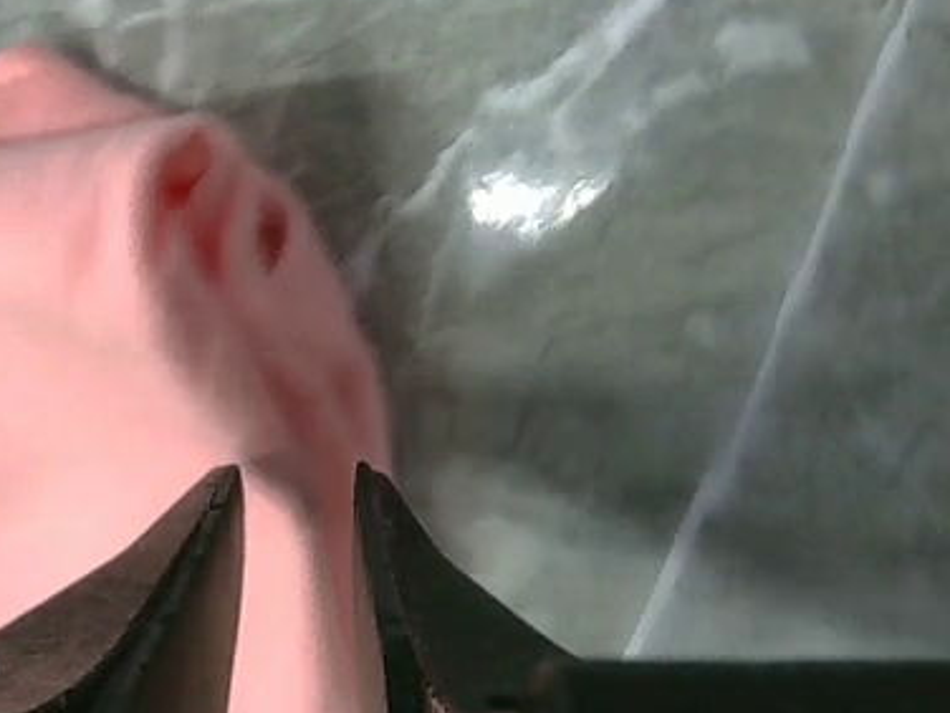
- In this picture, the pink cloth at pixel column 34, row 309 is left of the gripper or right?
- Left.
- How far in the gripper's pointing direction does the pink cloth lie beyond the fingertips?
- 0.8in.
